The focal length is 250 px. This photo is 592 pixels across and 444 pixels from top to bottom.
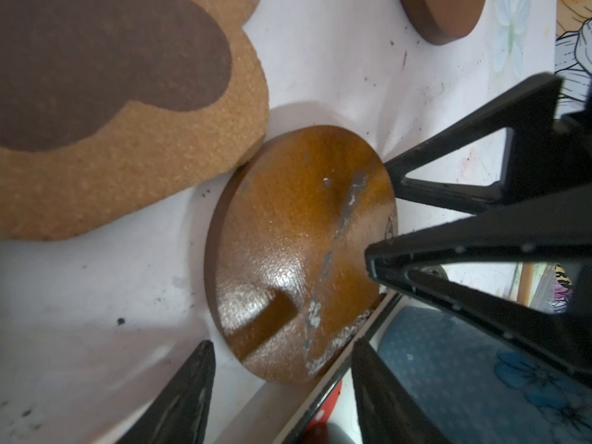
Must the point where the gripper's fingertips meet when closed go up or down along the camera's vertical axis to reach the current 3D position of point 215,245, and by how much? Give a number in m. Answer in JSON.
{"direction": "up", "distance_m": 0.040}

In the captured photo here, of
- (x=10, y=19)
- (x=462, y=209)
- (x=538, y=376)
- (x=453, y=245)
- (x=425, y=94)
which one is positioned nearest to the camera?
(x=10, y=19)

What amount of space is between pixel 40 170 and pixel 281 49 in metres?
0.088

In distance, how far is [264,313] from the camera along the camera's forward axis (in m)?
0.100

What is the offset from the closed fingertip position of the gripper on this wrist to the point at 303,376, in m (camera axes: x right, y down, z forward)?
(0.008, 0.019, 0.022)

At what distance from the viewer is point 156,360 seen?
8.7 cm

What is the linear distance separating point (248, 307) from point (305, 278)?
0.028 metres

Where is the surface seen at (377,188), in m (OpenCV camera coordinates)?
(0.042, -0.016, 0.132)

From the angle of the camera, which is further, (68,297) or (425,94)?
(425,94)

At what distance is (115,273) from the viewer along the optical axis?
0.076 meters

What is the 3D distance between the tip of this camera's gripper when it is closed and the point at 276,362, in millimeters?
14

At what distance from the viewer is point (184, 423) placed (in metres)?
0.070

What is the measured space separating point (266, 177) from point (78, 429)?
95mm

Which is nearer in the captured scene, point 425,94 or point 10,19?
point 10,19

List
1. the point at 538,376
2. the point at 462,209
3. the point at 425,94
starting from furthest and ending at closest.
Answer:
1. the point at 425,94
2. the point at 462,209
3. the point at 538,376

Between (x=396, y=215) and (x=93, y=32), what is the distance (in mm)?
144

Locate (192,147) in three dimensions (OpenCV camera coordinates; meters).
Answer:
(-0.033, -0.023, 0.078)

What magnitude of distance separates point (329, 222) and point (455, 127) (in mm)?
74

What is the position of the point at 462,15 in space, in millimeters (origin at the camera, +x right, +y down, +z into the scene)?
(104, -122, 158)

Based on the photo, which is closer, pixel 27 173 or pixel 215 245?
pixel 27 173

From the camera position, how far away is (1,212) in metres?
0.055

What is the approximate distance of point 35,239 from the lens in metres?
0.060

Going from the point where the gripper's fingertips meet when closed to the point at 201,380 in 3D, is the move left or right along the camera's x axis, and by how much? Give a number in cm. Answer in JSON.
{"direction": "left", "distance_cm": 2.6}

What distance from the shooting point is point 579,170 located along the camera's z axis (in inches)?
4.55

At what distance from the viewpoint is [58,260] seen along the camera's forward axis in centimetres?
6.7

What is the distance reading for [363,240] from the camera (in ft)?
0.432

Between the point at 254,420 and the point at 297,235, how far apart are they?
0.084 metres
